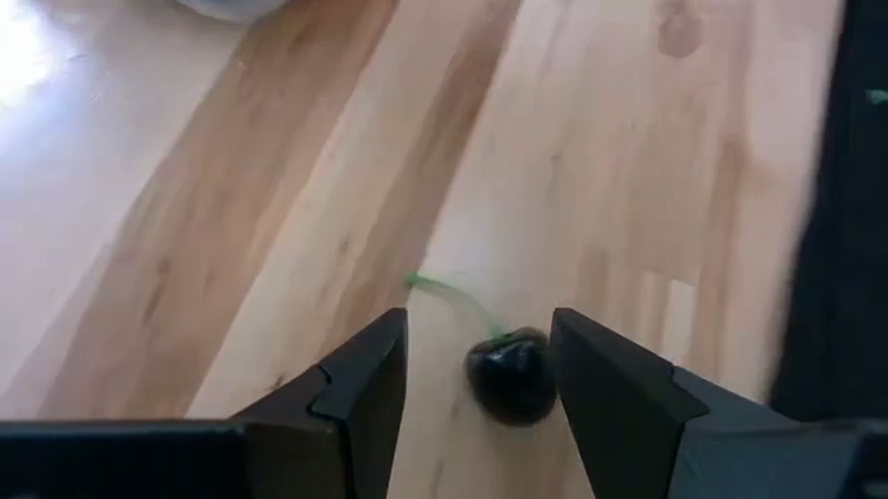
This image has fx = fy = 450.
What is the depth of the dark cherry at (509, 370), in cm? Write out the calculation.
True span ≈ 2.5 cm
Edge pixels: (504, 336), (519, 425)
Span in the image = √((519 − 504)² + (425 − 336)²) = 90 px
Depth = focal length × true span / span in the image = 450 × 2.5 / 90 = 12.5 cm
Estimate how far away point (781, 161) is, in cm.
17.1
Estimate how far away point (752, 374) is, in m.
0.142
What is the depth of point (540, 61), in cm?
17.3
